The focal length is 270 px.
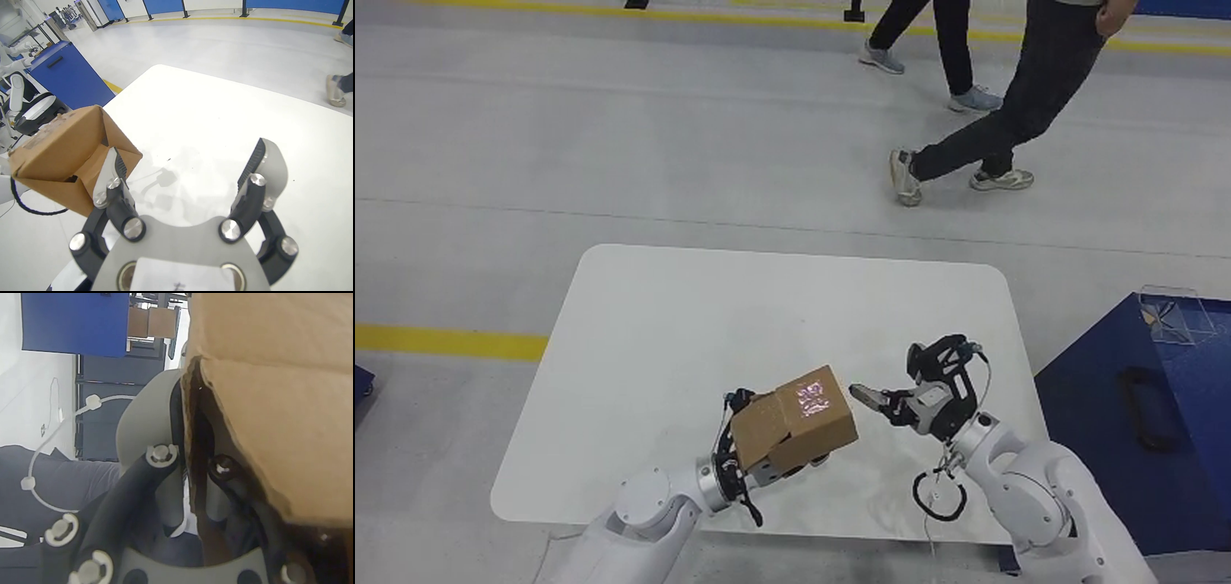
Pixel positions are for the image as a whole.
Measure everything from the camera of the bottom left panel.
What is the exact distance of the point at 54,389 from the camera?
3433 millimetres

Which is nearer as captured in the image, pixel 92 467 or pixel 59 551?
pixel 59 551

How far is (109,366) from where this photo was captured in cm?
424.6

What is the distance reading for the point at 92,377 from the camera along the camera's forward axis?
4.376 m

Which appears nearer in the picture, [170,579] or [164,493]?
[170,579]

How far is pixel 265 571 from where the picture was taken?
66mm

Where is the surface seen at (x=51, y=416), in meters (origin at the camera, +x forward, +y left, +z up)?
(3.363, 1.516, 0.265)

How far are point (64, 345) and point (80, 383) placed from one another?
4174mm

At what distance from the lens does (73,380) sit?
4.504 meters

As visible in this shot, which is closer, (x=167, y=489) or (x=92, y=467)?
(x=167, y=489)

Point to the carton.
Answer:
[352, 414]

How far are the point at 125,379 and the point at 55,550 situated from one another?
446.1 cm

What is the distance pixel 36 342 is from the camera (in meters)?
0.533

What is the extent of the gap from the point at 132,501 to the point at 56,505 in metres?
0.723

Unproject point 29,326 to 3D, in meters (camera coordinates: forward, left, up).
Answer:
(0.512, 0.290, 0.217)

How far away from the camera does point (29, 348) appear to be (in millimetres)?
533

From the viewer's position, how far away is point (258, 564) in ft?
0.220
